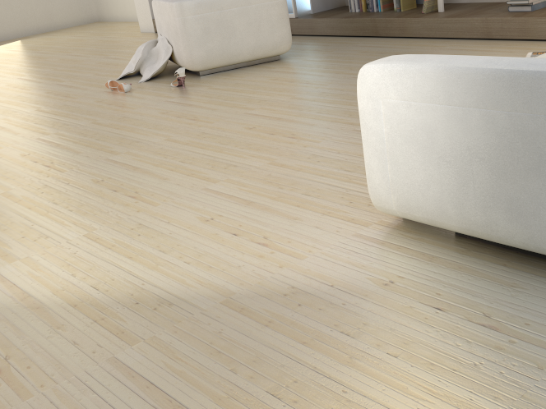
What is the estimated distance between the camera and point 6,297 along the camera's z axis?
7.75 ft

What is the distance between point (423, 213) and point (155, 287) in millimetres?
850

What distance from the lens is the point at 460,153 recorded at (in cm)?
199

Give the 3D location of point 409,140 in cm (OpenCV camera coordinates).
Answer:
(40, -19, 213)

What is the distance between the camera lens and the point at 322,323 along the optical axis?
190cm

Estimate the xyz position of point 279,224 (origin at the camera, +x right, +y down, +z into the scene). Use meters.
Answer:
(0.02, 0.07, 2.58)

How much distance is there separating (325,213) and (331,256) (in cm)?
36

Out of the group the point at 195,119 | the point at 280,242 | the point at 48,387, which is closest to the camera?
the point at 48,387

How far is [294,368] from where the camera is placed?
1.73 m

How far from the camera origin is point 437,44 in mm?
5417

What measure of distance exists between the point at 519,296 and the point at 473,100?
527 mm

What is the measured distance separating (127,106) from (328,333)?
11.3 ft

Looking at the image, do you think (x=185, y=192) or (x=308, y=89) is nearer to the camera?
(x=185, y=192)

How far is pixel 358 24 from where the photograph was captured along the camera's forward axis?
6244 millimetres

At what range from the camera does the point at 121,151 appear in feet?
12.7

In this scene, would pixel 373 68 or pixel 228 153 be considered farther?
pixel 228 153

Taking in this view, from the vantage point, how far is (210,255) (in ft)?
7.94

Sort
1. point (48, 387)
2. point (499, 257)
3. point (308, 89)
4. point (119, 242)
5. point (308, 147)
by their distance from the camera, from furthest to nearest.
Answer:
point (308, 89) → point (308, 147) → point (119, 242) → point (499, 257) → point (48, 387)

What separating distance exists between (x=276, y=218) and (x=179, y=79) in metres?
2.89

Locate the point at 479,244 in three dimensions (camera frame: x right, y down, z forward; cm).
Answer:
(63, 12, 218)

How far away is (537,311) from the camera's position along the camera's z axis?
5.86 ft

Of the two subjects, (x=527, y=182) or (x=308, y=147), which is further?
(x=308, y=147)

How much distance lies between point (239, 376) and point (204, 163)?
1.80 meters
